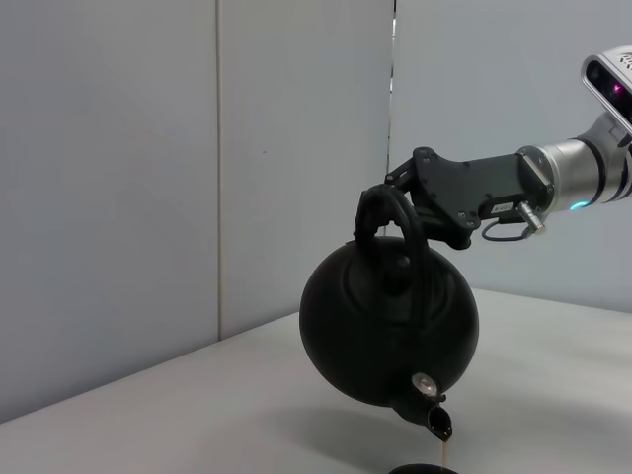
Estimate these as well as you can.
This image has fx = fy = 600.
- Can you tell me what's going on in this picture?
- A robotic arm is holding a black teapot tilted downward, pouring a thin stream of liquid toward a dark container at the bottom of the view.
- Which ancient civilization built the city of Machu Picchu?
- Machu Picchu was built by the Inca.
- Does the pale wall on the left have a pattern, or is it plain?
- Plain, with a vertical seam
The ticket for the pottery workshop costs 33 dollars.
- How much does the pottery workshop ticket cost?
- The ticket costs 33 dollars.
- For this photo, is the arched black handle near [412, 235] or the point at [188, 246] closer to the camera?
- The arched black handle near [412, 235].
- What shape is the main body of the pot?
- The body of the pot is round, almost like a ball.
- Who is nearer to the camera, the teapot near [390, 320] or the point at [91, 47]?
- The teapot near [390, 320].
